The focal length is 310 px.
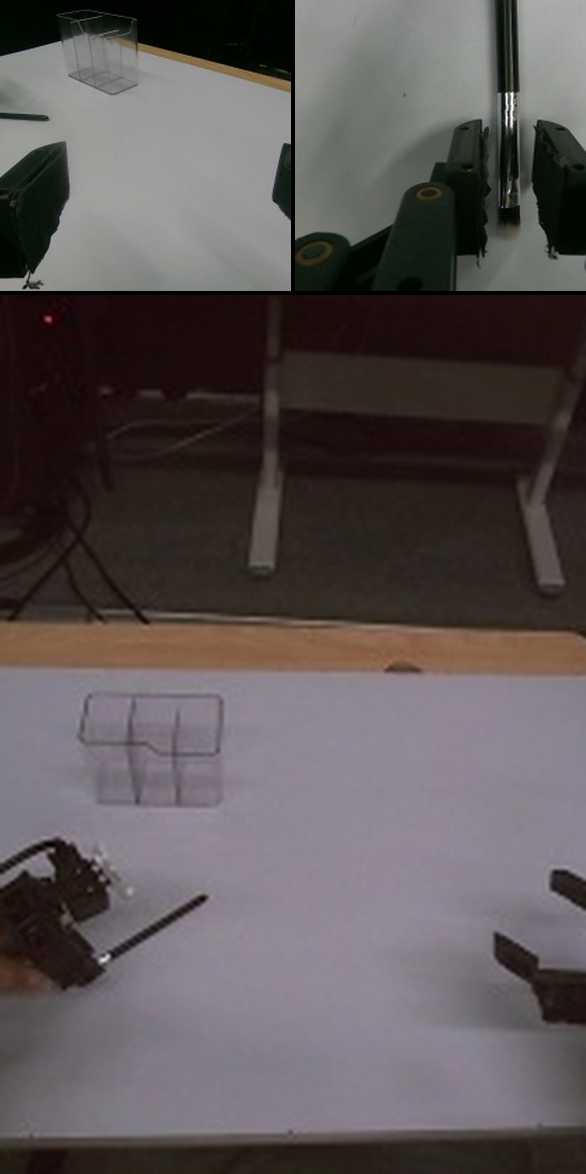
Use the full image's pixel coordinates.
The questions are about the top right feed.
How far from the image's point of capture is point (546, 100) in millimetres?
106

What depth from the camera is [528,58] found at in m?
0.10

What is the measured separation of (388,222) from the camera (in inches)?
4.66

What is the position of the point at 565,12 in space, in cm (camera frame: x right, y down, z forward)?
(4.4, -4.7, 10.1)

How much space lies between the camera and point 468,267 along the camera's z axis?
11.8 centimetres

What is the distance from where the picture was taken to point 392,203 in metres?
0.12

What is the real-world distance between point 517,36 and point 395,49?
4.3 cm

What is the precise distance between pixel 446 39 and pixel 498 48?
18 millimetres

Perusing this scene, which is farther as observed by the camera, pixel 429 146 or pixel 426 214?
pixel 429 146

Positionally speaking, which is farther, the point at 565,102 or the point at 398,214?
the point at 565,102

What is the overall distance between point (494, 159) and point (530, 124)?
1.9 cm

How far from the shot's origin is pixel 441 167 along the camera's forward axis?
0.09 metres

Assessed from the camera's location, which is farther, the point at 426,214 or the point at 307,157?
the point at 307,157

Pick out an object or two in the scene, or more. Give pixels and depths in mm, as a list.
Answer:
- brush [507, 94]: 105 mm

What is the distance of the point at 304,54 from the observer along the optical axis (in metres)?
0.11

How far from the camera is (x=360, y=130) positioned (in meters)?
0.11

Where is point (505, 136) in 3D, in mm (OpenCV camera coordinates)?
(23, -3, 107)

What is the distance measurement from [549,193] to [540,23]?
2.38 inches
